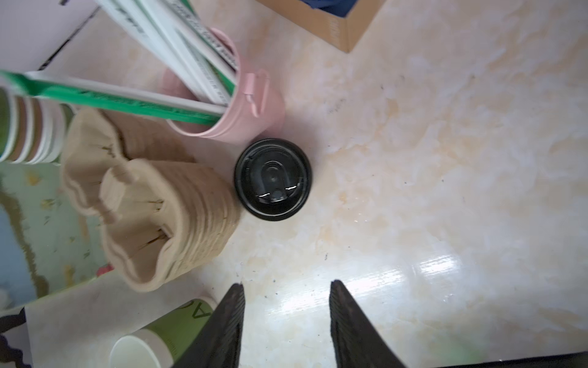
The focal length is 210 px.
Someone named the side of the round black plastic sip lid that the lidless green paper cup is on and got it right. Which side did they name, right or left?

left

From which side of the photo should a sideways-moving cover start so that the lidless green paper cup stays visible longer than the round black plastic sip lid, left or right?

right

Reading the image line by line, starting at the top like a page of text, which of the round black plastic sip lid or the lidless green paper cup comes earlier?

the round black plastic sip lid

